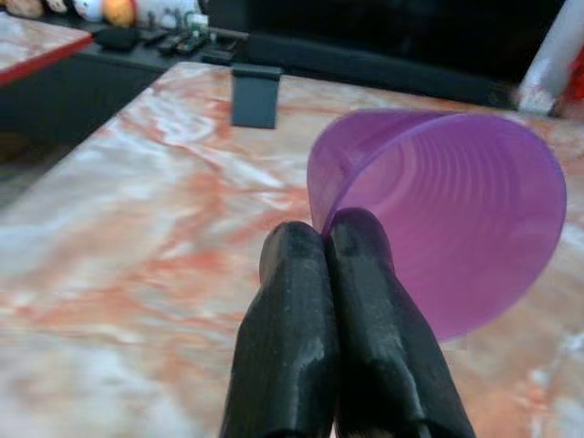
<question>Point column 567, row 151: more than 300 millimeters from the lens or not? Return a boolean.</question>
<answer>true</answer>
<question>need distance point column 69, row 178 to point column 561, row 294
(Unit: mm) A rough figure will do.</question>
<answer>513 millimeters</answer>
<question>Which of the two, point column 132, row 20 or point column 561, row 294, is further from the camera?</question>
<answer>point column 132, row 20</answer>
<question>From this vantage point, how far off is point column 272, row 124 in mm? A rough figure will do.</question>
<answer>534 millimeters</answer>
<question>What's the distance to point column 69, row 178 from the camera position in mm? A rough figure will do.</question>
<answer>392 millimeters</answer>
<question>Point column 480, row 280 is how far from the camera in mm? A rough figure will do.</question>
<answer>134 millimeters</answer>
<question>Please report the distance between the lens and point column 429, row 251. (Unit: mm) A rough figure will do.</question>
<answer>153 millimeters</answer>
